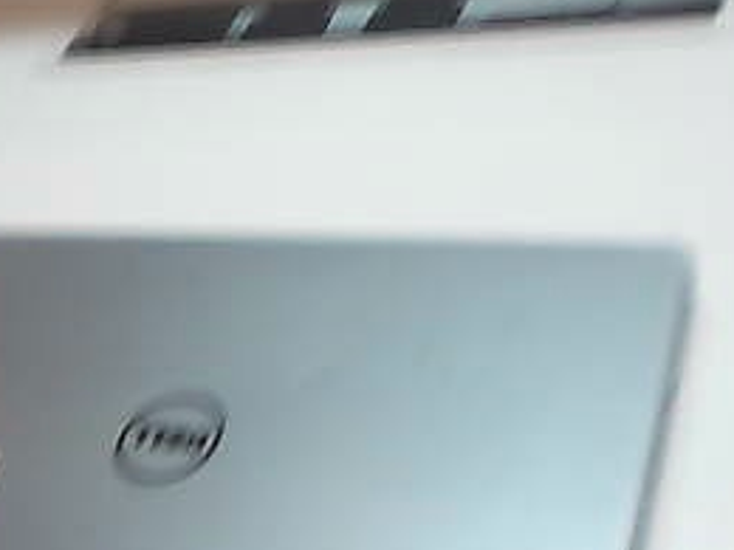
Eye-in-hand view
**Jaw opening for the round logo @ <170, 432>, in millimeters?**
approx. 41 millimeters

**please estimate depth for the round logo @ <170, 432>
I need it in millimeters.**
approx. 453 millimeters

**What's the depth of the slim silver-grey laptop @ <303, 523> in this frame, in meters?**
approx. 0.403 meters

